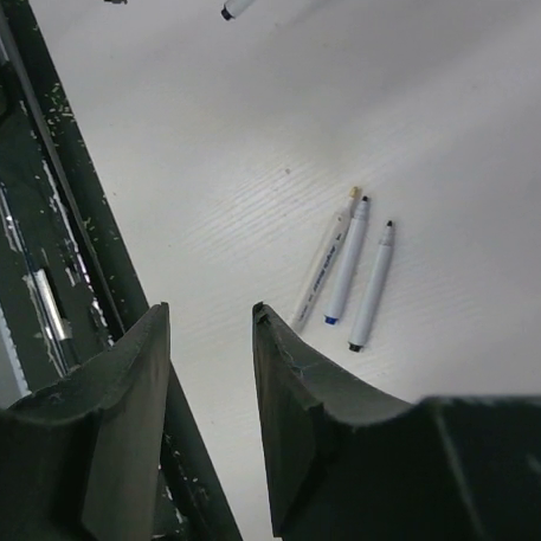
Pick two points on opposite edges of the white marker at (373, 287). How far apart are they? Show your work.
True size ≈ 8.2 cm
Edges: (354, 350), (393, 227)
Size in pixels = √((393 - 354)² + (350 - 227)²) = 129 px
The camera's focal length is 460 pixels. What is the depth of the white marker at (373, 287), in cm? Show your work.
Depth = focal length × true size / size in pixels = 460 × 8.2 / 129 = 29.2 cm
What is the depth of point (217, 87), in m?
0.351
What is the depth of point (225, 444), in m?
0.348
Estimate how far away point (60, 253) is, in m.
0.422
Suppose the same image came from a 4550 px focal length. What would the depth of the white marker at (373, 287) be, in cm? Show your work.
Depth = focal length × true size / size in pixels = 4550 × 8.2 / 129 = 289.2 cm
